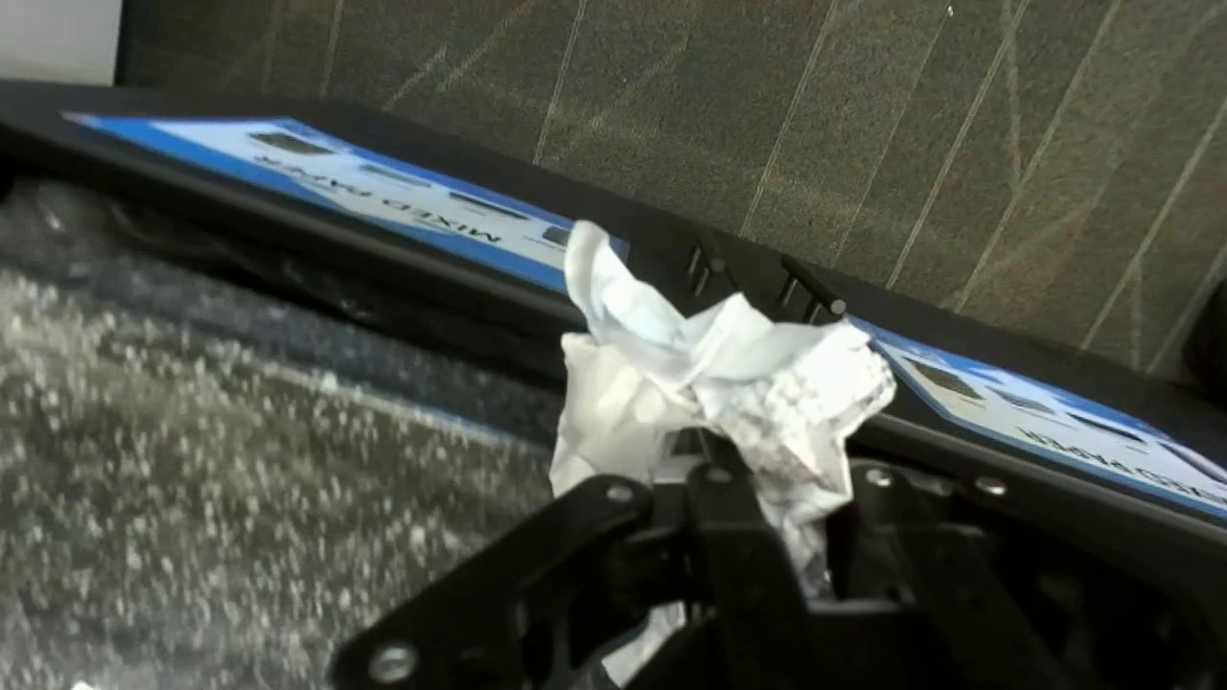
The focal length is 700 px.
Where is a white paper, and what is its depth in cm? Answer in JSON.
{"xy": [781, 384], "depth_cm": 13.9}
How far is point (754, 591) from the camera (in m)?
0.09
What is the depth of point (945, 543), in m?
0.10
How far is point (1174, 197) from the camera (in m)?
0.96
